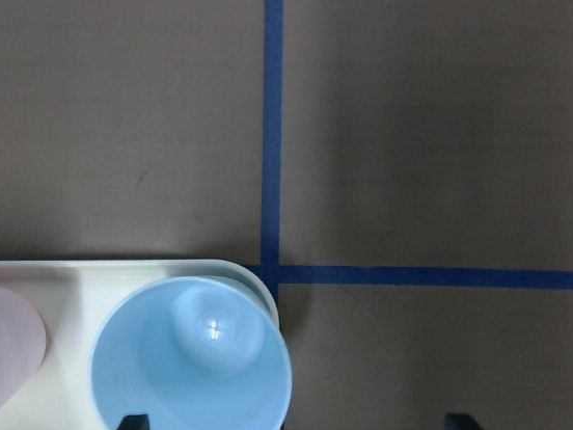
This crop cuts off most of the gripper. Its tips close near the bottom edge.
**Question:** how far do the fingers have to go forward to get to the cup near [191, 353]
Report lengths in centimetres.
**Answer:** about 10.3 centimetres

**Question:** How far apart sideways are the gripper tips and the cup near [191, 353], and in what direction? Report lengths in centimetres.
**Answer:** left 5.3 centimetres

